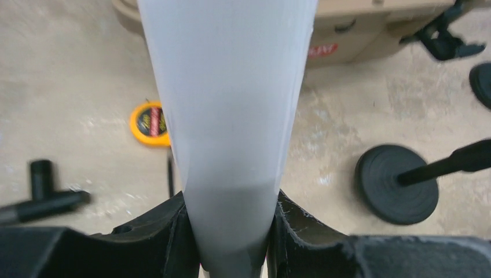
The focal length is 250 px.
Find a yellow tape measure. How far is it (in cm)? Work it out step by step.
Position in the image: (147, 121)
Endpoints: (142, 104), (153, 146)
Span in the image = √((153 - 142)² + (146 - 104)²) = 43 px
Physical span ≈ 5.5 cm
Distance = focal length × physical span / span in the image = 250 × 5.5 / 43 = 32.0 cm
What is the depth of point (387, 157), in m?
0.341
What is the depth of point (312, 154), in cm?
36.2
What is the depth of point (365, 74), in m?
0.427
